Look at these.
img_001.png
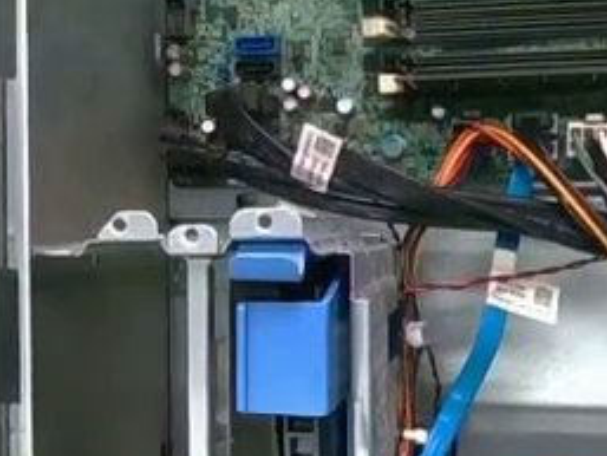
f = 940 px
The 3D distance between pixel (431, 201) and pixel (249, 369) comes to 94 millimeters.
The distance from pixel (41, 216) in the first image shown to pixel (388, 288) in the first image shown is 102 millimeters.
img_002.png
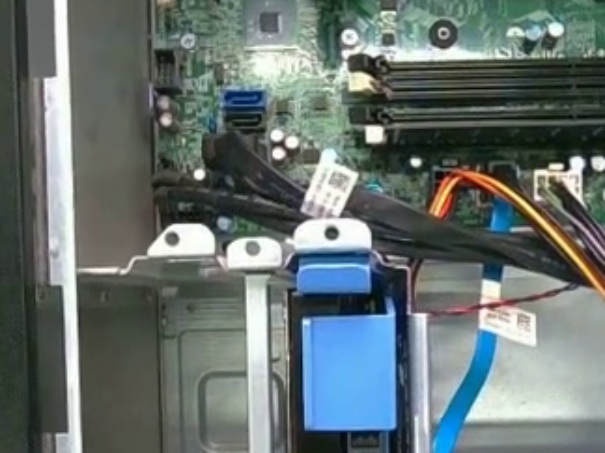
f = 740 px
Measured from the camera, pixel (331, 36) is 320 millimeters away.
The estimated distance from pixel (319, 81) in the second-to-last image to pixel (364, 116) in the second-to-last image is 22 millimeters.
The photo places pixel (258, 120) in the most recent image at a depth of 312 millimeters.
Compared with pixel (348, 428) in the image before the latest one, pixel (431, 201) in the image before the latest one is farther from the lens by 57 millimeters.
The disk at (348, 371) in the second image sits 166 millimeters from the camera.
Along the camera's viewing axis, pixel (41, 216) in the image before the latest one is 251 millimeters out.
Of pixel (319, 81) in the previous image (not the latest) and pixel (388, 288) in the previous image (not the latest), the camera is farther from pixel (319, 81) in the previous image (not the latest).
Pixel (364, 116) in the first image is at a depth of 355 millimeters.
